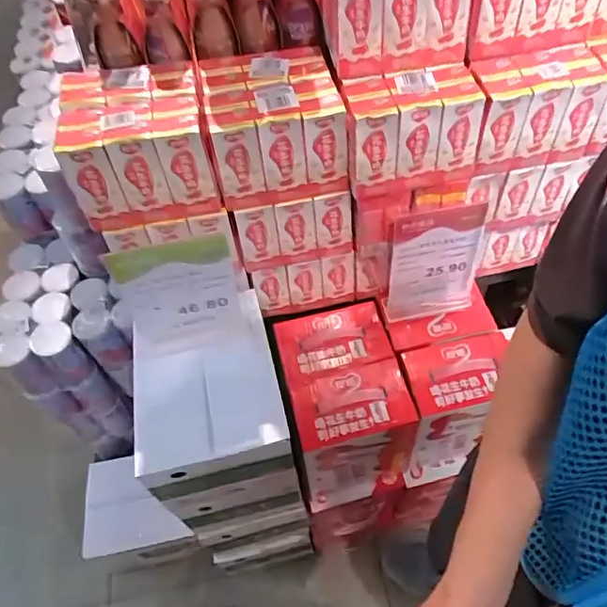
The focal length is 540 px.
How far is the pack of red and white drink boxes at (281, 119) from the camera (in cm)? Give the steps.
Opposite edges: (264, 54), (288, 201)
Physical size ≈ 20.0 cm
Apparent size = √((288 - 264)² + (201 - 54)²) = 149 px
Depth = focal length × physical size / apparent size = 540 × 20.0 / 149 = 72.5 cm
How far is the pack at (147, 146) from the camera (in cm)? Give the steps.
Opposite edges: (122, 69), (148, 223)
Physical size ≈ 20.2 cm
Apparent size = √((148 - 122)² + (223 - 69)²) = 156 px
Depth = focal length × physical size / apparent size = 540 × 20.2 / 156 = 69.9 cm
